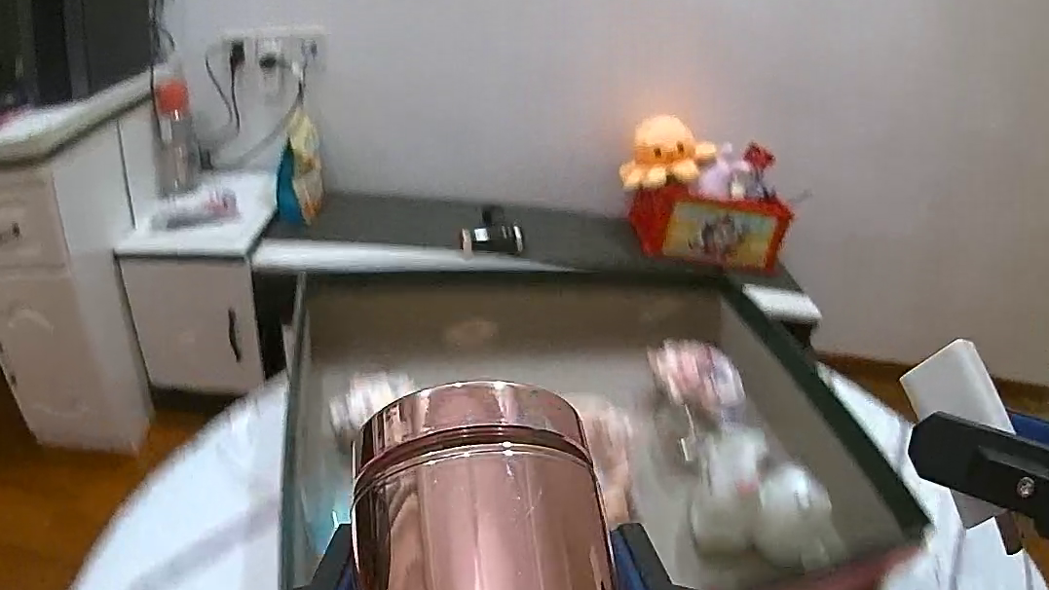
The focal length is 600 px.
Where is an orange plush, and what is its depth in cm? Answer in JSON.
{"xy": [669, 150], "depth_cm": 113.4}
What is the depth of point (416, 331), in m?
0.36
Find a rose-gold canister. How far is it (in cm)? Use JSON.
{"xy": [479, 533], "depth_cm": 8.7}
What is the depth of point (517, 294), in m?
0.37
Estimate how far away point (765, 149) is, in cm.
128.8
